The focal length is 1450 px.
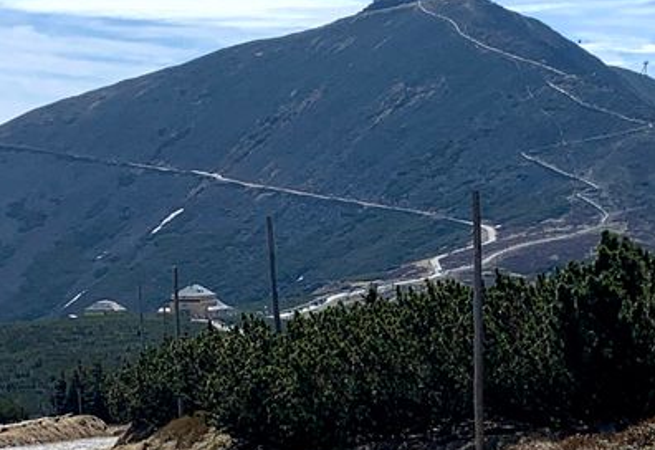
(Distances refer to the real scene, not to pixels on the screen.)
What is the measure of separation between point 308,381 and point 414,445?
15.5 feet

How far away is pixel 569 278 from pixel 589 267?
82 centimetres

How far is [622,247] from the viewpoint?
147 feet

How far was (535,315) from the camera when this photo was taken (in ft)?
143

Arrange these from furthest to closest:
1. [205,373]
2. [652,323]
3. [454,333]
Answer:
[205,373] → [454,333] → [652,323]

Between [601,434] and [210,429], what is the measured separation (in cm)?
2854

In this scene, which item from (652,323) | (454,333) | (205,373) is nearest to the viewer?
(652,323)

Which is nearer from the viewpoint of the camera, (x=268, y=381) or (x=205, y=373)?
(x=268, y=381)

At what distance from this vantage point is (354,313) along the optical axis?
176 ft

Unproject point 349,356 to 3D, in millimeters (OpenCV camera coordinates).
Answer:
(758, 4462, 48946)

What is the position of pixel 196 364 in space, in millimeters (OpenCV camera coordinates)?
(-6243, 6637, 68395)

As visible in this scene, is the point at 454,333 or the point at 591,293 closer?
the point at 591,293

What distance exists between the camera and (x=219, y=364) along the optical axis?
2280 inches

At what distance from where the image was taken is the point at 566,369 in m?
39.5

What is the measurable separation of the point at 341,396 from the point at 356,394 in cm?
49

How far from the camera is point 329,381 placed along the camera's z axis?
156ft

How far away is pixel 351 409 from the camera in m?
46.8

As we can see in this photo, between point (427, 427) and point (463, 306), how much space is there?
414 centimetres

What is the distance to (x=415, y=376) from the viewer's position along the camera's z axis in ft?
150

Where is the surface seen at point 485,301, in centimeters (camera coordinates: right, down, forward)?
(509, 248, 4662)

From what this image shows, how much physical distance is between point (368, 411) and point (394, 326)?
139 inches

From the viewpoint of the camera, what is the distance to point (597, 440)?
33.2 meters

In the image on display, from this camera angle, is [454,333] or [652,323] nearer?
[652,323]
